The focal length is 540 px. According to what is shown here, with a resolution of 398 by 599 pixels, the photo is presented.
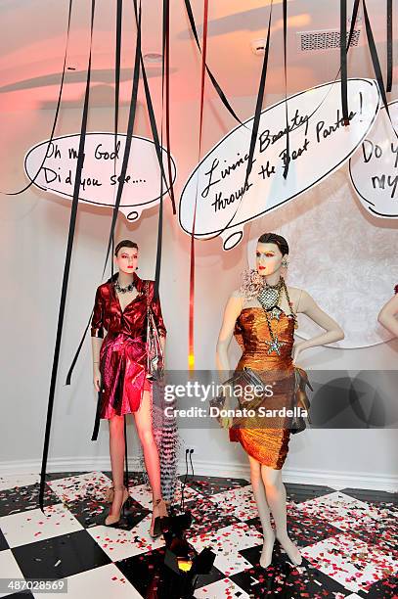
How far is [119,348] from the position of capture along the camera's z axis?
2.63 m

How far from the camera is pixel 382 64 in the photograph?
2.62 metres

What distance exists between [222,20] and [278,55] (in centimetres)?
38

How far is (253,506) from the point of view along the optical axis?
2.88m

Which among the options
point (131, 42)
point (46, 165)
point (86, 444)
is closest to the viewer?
point (131, 42)

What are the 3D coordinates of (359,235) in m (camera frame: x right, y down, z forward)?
(0.91, -0.36, 3.05)

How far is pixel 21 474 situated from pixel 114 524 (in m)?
1.00

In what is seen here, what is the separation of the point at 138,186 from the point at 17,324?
1.25 metres

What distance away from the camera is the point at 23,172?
11.0ft

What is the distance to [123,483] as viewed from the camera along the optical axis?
9.47 ft

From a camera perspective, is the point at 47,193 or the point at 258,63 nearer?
the point at 258,63

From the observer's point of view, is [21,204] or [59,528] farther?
[21,204]

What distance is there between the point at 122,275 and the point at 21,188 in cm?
119

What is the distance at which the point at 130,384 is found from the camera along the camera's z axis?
2615 mm

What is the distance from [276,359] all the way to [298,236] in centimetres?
111

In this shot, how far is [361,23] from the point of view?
2.31 meters

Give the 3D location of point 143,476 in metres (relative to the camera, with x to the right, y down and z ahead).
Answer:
(-0.33, 1.06, 3.22)

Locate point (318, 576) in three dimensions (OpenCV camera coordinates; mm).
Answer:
(484, 1126, 2178)

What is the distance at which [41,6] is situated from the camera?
2.24m

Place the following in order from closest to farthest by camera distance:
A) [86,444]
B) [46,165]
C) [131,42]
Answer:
[131,42], [46,165], [86,444]

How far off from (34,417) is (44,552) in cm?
119

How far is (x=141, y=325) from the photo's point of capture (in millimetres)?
2633
